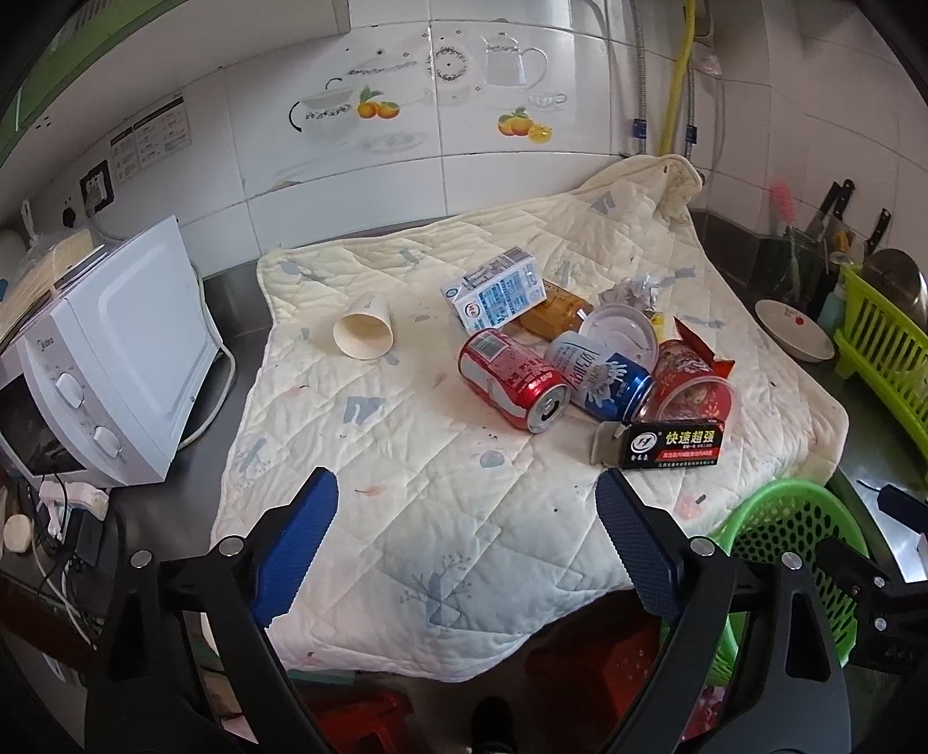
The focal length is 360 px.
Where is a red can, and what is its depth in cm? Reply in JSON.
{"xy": [504, 370], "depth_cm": 32.8}
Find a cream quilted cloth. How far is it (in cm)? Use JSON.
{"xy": [465, 535], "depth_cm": 26.4}
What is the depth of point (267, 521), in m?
0.077
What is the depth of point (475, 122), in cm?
47.1
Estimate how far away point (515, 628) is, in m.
0.231
